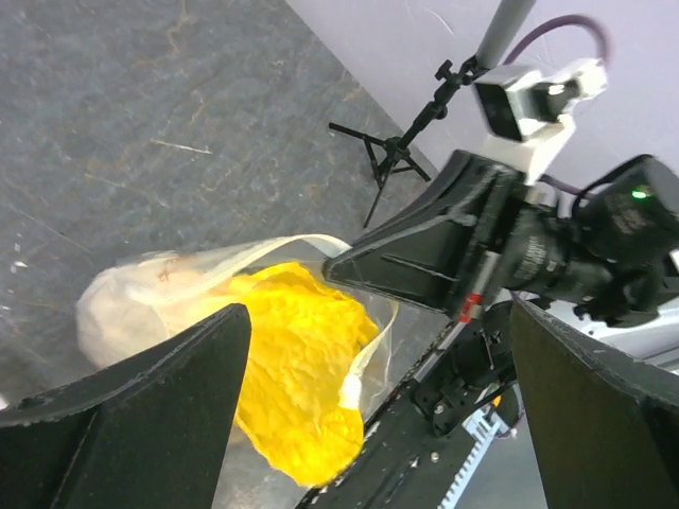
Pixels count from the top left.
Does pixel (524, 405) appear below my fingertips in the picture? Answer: yes
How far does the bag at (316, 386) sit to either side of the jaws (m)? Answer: 0.040 meters left
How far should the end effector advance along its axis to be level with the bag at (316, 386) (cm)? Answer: 3.6 centimeters
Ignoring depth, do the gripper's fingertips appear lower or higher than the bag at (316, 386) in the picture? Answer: higher
